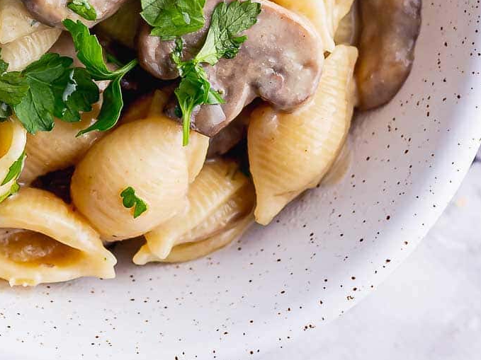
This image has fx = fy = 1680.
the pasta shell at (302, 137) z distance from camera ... 34.5 cm
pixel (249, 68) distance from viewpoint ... 33.7 cm
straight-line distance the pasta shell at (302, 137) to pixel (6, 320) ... 7.1 cm
